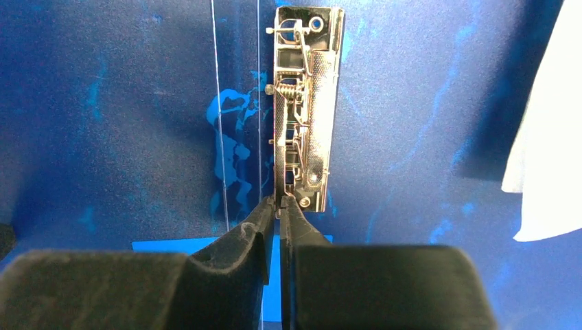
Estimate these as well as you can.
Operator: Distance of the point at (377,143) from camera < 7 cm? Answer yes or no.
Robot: no
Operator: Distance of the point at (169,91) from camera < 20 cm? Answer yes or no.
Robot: yes
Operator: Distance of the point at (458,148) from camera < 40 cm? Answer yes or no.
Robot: yes
